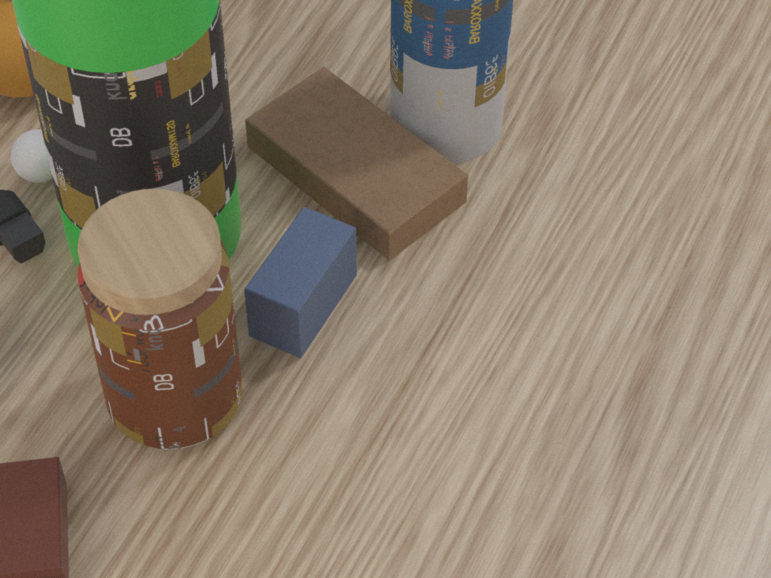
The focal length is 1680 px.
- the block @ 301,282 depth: 784 mm
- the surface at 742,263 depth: 841 mm
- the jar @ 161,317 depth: 692 mm
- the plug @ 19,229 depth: 830 mm
